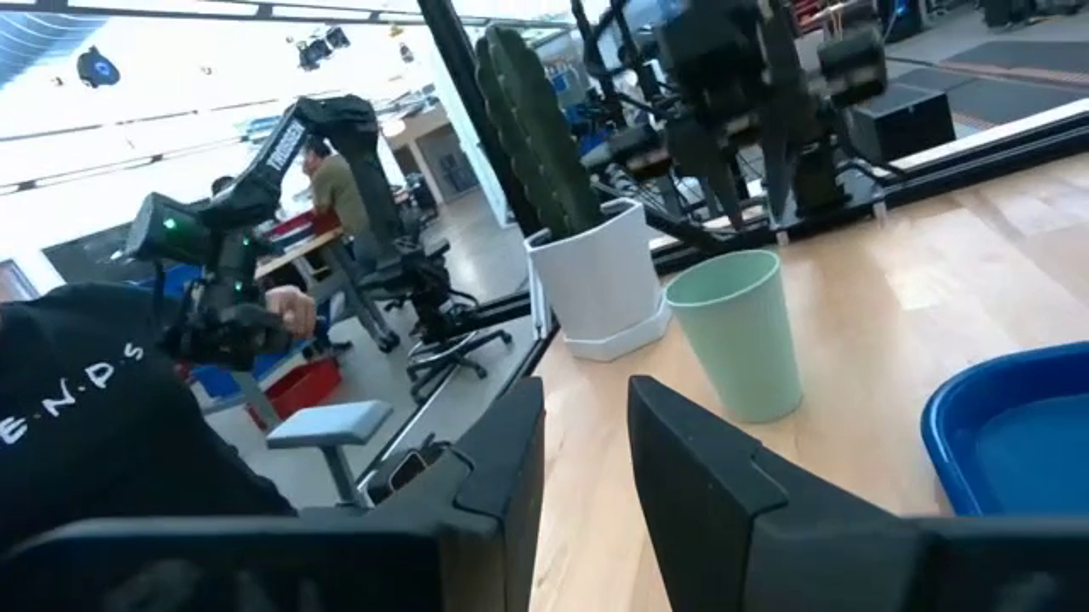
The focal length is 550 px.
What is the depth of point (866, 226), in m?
0.612
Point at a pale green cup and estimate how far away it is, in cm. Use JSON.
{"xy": [754, 349], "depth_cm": 36.2}
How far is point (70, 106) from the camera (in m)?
4.182
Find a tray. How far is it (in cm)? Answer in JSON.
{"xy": [1008, 413], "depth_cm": 30.5}
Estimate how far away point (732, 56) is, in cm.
34.9
